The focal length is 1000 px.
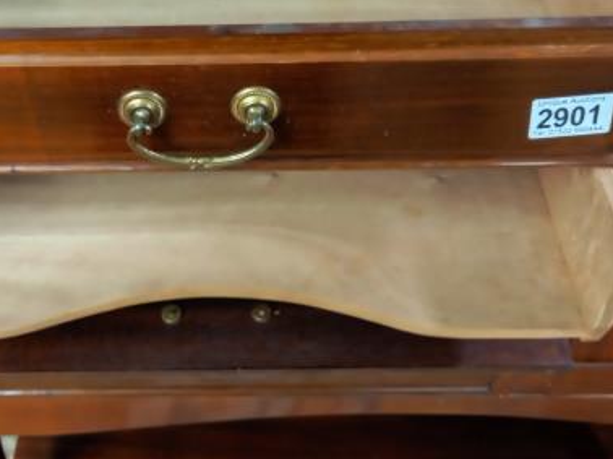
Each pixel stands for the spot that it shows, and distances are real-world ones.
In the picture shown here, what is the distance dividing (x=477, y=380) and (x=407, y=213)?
0.49 feet

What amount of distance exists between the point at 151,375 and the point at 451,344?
183 millimetres

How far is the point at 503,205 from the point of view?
2.08 feet

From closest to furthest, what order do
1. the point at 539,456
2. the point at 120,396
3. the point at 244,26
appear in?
the point at 244,26, the point at 120,396, the point at 539,456

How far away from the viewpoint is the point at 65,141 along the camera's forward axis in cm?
48

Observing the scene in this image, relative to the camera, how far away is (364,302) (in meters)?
0.57

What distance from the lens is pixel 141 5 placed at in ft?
1.89

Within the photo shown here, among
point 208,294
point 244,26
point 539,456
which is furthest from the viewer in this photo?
point 539,456

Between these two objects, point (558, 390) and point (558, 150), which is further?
point (558, 390)

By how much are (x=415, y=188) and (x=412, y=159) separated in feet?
0.48

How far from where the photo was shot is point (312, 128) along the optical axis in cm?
48

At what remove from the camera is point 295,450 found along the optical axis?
897mm

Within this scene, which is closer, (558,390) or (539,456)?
(558,390)

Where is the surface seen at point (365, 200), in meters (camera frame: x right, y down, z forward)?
(0.04, -0.02, 0.64)

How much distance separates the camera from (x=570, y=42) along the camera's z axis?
451 millimetres

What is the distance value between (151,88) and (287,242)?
7.0 inches

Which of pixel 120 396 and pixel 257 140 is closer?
pixel 257 140

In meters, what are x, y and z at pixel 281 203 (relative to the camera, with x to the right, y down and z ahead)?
(-0.02, -0.02, 0.63)

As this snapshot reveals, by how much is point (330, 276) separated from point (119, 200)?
0.49 feet

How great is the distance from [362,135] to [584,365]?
339mm

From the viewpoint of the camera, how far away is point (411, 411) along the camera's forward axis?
73 centimetres

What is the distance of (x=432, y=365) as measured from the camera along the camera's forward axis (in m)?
0.62

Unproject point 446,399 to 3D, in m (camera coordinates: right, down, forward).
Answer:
(0.10, 0.12, 0.73)
